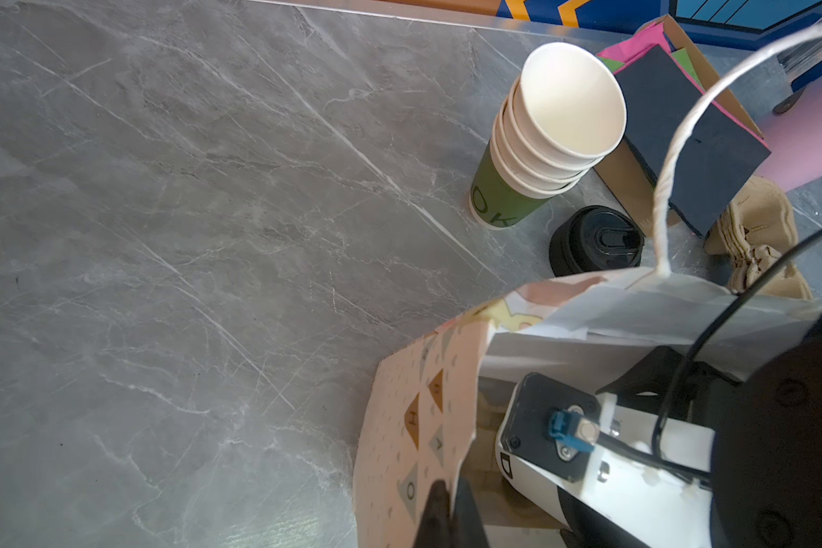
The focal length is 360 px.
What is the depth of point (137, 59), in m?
0.344
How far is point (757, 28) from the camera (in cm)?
60.7
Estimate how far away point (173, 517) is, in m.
0.276
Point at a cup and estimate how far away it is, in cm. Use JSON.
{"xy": [568, 97], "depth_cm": 27.4}
